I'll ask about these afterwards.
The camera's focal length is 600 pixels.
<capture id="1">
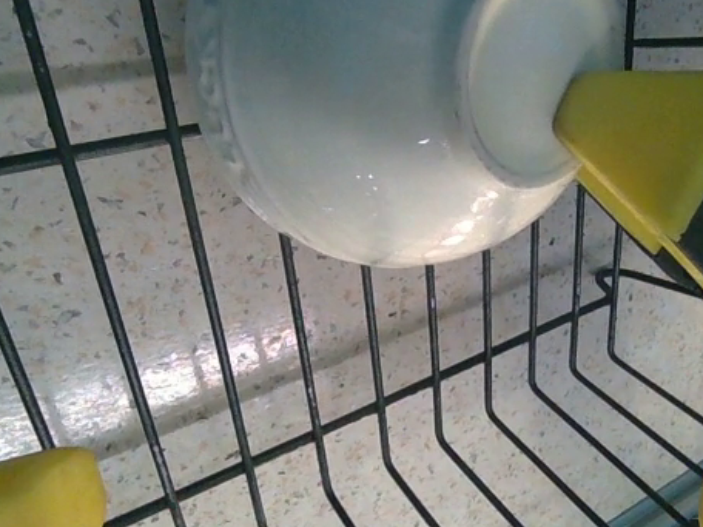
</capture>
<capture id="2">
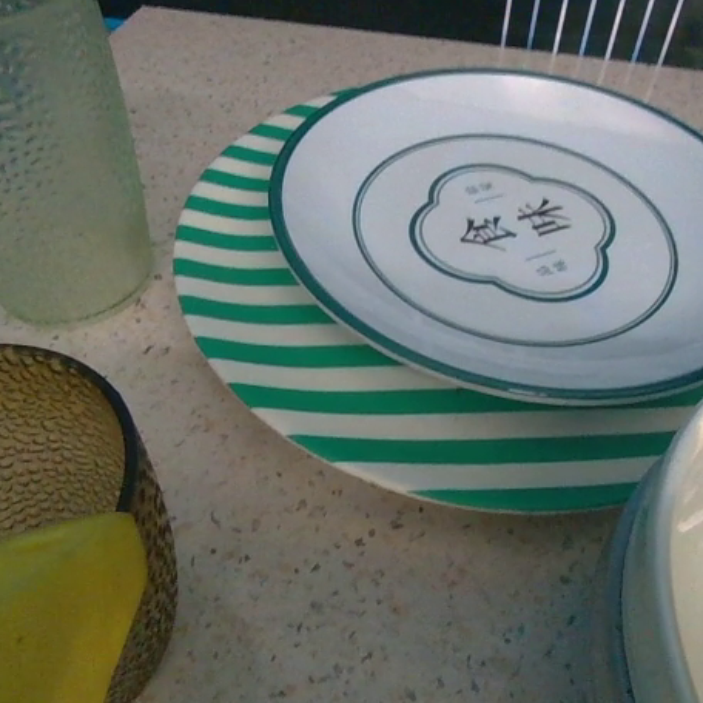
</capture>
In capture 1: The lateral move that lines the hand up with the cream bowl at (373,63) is 0.5 cm left.
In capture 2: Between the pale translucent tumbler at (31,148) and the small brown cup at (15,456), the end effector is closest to the small brown cup.
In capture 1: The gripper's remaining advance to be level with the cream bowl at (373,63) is 5.5 cm.
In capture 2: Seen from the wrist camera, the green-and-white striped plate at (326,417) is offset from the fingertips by 3.5 cm left.
